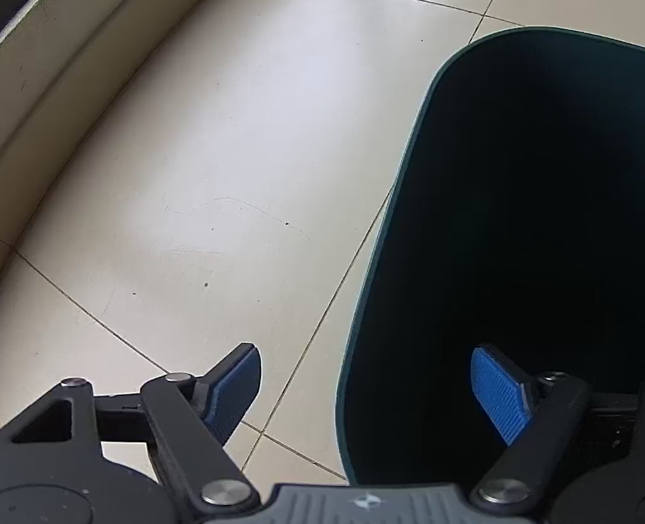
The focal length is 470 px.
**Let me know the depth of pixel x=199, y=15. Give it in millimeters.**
760 mm

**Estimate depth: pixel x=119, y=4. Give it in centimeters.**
67.3 cm

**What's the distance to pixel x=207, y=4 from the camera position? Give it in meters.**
0.766 m

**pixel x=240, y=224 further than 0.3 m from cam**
Yes

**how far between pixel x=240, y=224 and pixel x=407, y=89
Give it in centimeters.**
26.5 cm

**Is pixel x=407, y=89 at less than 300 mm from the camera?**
No

